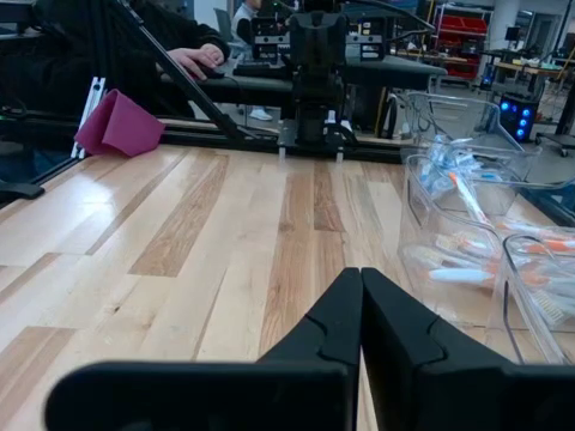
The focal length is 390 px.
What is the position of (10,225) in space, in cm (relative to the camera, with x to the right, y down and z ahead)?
(-29.7, 1.1, 44.5)

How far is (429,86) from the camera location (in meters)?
1.175

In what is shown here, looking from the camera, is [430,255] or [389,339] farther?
[430,255]

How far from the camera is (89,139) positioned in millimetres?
641

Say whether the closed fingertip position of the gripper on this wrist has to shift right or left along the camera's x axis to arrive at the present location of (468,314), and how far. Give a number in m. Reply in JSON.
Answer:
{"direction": "right", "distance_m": 0.149}

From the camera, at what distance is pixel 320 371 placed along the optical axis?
0.035 metres

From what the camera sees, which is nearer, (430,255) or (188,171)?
(430,255)

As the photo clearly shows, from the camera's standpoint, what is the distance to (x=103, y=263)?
1.278ft

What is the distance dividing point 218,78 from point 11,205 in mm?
705

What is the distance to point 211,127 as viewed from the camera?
797 mm

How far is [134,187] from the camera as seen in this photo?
0.558 m

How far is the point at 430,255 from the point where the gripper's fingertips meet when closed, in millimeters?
343

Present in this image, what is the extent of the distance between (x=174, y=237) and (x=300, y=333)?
396mm

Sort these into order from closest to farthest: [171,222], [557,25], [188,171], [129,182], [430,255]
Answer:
[430,255]
[171,222]
[129,182]
[188,171]
[557,25]

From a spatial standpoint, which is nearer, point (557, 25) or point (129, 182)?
point (129, 182)

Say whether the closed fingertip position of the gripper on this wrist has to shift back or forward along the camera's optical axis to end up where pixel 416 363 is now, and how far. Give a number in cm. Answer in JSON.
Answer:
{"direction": "back", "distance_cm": 5.0}

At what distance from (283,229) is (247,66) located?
31.73 inches

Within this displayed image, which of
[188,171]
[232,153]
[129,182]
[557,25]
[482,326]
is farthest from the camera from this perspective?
[557,25]

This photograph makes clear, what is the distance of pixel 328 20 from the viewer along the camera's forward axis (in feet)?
1.661

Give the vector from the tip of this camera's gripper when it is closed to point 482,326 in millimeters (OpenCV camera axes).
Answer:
(155, 81, 226)

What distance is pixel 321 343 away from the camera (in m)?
0.063

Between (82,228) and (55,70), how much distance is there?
1.574ft

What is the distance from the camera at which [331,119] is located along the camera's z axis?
748 millimetres

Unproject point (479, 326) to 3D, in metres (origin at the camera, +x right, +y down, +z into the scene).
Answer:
(0.173, 0.100, 0.333)

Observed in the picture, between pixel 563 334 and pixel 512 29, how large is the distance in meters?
5.043

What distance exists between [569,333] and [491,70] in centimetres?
508.9

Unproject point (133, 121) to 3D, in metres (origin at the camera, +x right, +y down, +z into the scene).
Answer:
(-0.253, -0.156, 0.669)
